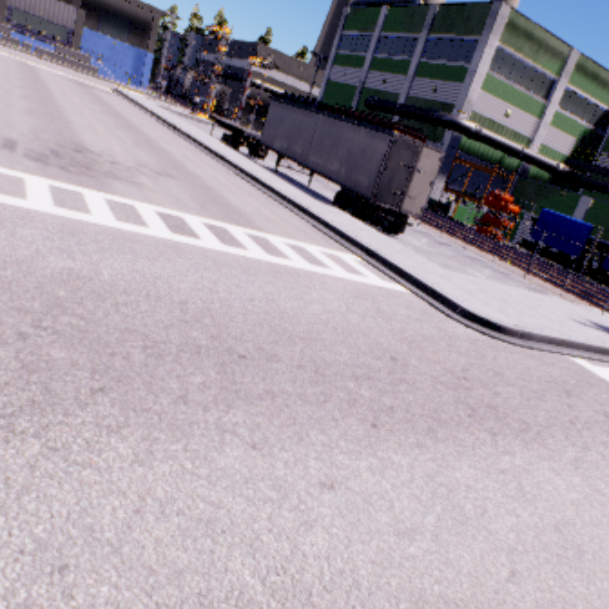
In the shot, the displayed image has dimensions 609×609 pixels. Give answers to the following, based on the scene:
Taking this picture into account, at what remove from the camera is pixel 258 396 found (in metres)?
6.20

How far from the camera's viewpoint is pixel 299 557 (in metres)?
3.93

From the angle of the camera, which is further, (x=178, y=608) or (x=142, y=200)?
(x=142, y=200)

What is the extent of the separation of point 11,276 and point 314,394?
12.7 feet

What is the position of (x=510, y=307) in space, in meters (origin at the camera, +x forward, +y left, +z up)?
(15.42, -5.64, -0.12)

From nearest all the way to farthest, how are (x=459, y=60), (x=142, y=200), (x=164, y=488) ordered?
1. (x=164, y=488)
2. (x=142, y=200)
3. (x=459, y=60)

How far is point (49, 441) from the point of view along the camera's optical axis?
442cm

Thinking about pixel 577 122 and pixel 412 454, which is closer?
pixel 412 454

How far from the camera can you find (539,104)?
47.1 metres

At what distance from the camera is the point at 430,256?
2383 centimetres

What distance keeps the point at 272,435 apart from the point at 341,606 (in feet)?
6.84

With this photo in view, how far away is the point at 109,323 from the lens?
6.85m

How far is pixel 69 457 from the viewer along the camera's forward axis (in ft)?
14.1

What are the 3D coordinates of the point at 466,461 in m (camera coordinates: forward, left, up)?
(6.19, -1.83, -1.76)

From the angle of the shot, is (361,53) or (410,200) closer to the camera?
(410,200)

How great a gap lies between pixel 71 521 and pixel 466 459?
4.19 meters

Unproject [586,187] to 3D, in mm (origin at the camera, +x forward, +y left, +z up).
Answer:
(49477, -24443, 9869)

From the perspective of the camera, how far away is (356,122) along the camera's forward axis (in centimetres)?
2650

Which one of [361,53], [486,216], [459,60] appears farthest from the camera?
[361,53]

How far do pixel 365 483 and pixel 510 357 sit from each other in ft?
23.3

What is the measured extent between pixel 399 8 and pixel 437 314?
49572mm

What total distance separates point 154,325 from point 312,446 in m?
2.76

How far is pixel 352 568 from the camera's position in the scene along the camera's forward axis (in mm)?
3965
